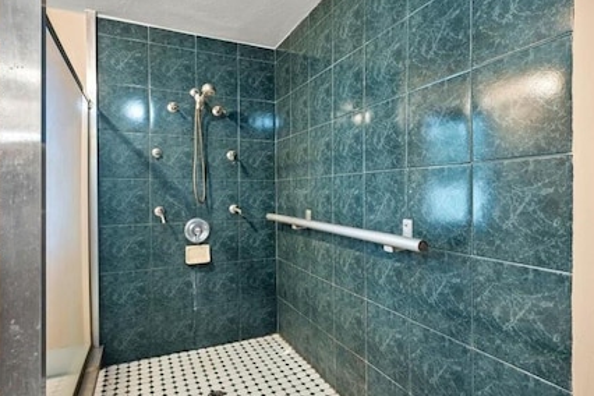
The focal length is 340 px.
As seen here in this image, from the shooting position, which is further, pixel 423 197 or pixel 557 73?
pixel 423 197

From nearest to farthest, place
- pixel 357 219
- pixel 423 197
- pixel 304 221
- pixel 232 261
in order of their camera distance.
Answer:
pixel 423 197
pixel 357 219
pixel 304 221
pixel 232 261

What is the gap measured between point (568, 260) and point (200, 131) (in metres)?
1.93

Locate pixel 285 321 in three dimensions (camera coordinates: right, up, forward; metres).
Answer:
(-0.07, -0.80, 2.24)

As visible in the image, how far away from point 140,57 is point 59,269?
1.33 meters

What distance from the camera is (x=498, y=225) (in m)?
0.86

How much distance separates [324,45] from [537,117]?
1198mm

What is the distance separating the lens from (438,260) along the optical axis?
106cm

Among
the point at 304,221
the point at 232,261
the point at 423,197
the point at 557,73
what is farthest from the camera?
the point at 232,261

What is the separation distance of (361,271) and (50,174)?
1191mm

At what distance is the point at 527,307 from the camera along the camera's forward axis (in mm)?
796

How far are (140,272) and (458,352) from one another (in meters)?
1.75

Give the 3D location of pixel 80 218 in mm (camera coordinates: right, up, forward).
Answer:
(-1093, -100, 1768)

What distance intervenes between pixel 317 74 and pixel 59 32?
4.76 ft

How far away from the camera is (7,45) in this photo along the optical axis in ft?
2.55

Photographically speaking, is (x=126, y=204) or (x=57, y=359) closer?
(x=57, y=359)

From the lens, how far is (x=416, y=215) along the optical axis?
1144mm

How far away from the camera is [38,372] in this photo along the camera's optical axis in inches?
31.8

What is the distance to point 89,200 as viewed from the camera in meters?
1.94

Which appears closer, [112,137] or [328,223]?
[328,223]

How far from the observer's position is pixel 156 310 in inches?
82.3

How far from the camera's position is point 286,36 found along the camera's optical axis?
7.06 feet

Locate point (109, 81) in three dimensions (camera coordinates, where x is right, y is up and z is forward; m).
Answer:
(-1.06, 0.67, 1.97)
